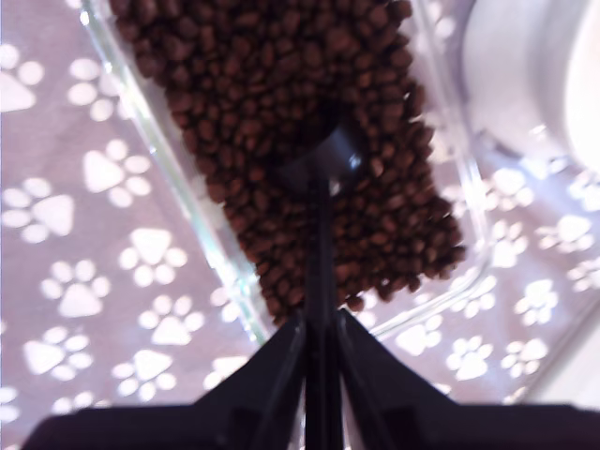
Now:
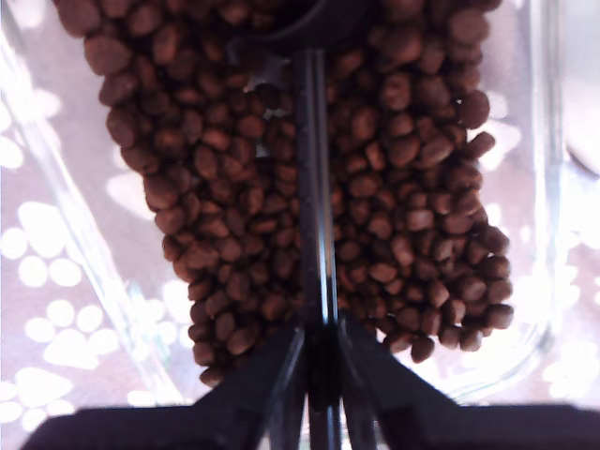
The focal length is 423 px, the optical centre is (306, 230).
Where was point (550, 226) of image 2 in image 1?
[494, 195]
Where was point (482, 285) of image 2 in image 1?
[443, 234]
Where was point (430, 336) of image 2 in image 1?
[417, 275]
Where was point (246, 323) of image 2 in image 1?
[296, 285]
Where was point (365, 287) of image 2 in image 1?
[369, 252]
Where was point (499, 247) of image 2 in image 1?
[449, 209]
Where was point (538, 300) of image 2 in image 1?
[498, 251]
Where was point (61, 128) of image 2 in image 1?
[155, 179]
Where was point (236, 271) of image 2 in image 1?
[285, 251]
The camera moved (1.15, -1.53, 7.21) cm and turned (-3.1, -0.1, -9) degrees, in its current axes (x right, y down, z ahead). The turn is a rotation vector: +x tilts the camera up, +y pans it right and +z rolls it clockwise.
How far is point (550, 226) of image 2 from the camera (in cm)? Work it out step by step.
In image 1: (494, 195)
Lens distortion: small
With the camera's turn undone = (494, 195) rotated by (3.1, 0.1, 9) degrees = (501, 202)
Parallax in x = 501 − 550 = -49 px
Pixels from centre = 501 − 306 = 195 px
Depth = (focal length × move right − pixels from centre × move ahead) ÷ parallax = (423 × 1.15 − 195 × 7.21) ÷ (-49) = (486.45 − 1405.95) ÷ (-49) = -919.5 ÷ (-49) = 18.8 cm
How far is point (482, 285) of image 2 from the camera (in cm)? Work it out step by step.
In image 1: (443, 234)
Lens distortion: small
With the camera's turn undone = (443, 234) rotated by (3.1, 0.1, 9) degrees = (443, 233)
Parallax in y = 233 − 285 = -52 px
Pixels from centre = 233 − 230 = 3 px
Depth = (focal length × move down − pixels from centre × move ahead) ÷ parallax = (423 × (-1.53) − 3 × 7.21) ÷ (-52) = (-647.19 − 21.63) ÷ (-52) = -668.82 ÷ (-52) = 12.9 cm
